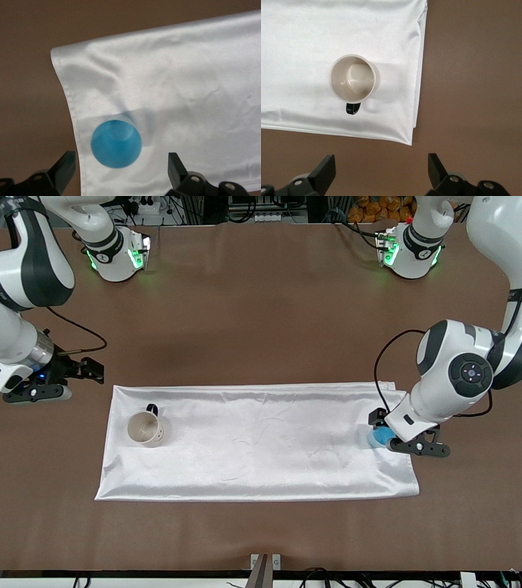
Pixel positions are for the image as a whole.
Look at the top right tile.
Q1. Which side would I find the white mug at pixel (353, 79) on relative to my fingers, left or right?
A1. left

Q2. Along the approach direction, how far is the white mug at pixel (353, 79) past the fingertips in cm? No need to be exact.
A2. 24 cm

